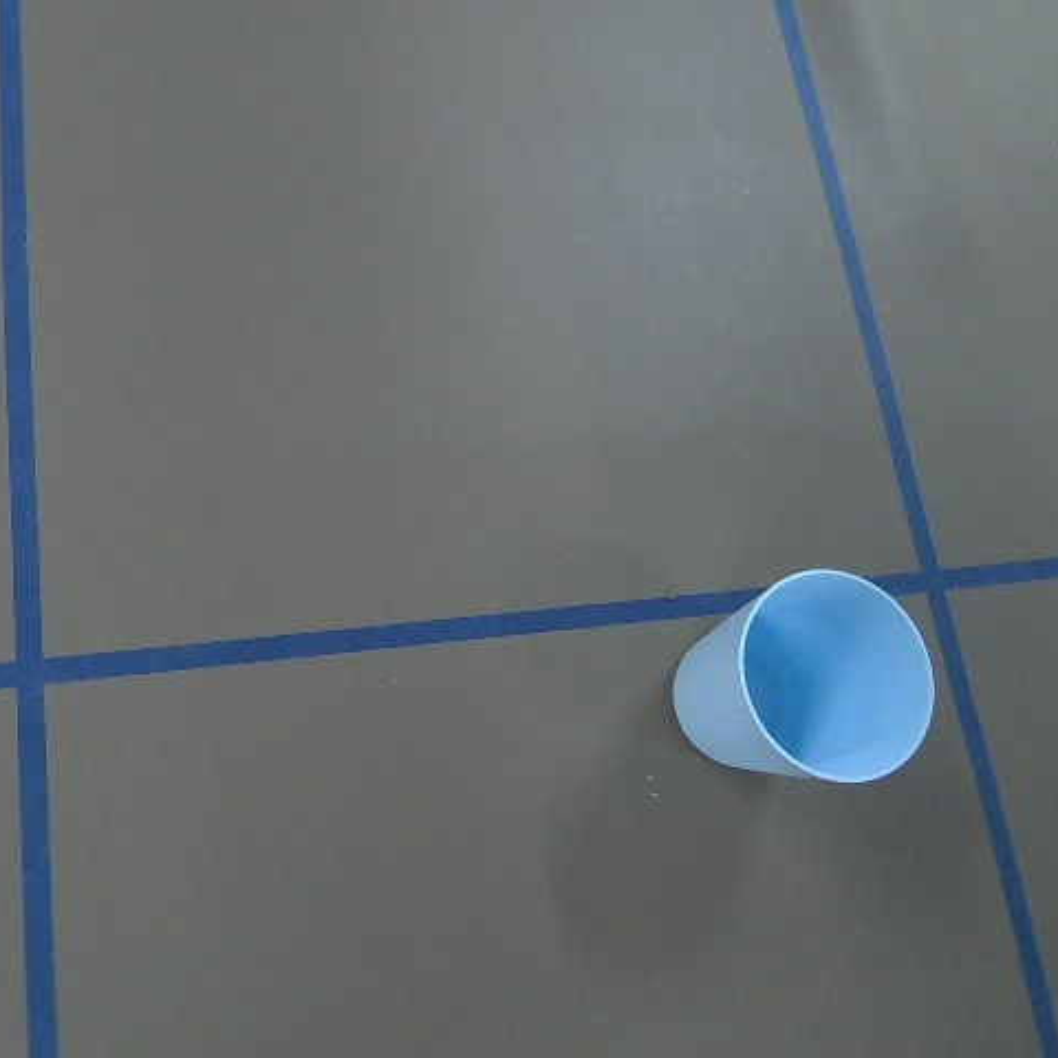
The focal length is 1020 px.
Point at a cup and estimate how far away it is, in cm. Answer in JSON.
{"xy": [812, 684], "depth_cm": 43.9}
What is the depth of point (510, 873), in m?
0.41
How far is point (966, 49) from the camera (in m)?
0.58
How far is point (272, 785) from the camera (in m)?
0.41
